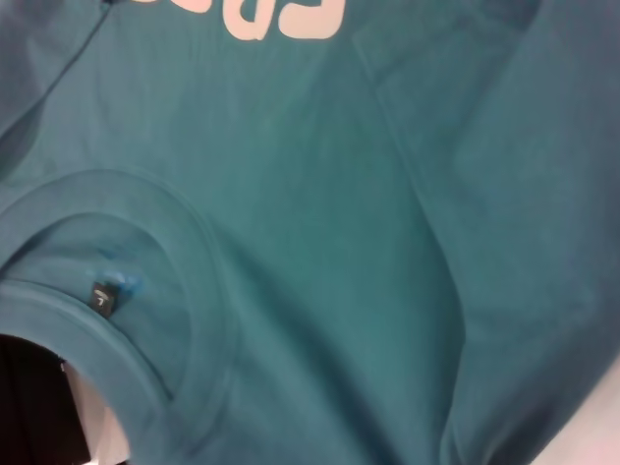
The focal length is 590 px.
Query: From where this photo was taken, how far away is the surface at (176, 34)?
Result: Somewhere near 303 millimetres.
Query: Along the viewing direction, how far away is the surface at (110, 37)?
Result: Looks like 336 millimetres.
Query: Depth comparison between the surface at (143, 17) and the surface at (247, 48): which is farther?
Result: Looks like the surface at (143, 17).
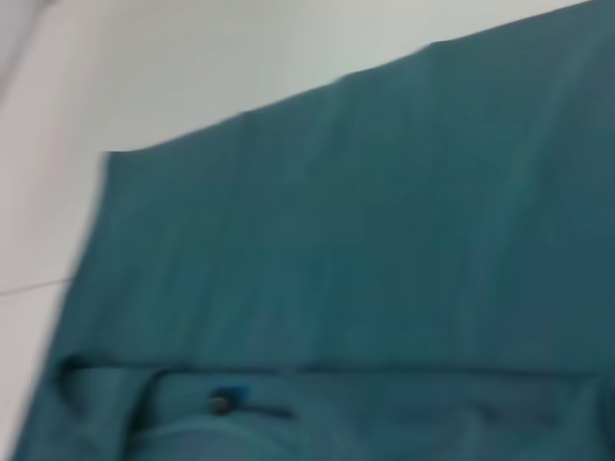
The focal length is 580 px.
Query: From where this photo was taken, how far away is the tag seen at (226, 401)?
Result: Somewhere near 382 millimetres.
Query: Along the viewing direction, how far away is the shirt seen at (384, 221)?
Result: Looks like 382 millimetres.
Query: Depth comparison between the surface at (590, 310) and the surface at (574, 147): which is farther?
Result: Looks like the surface at (574, 147).
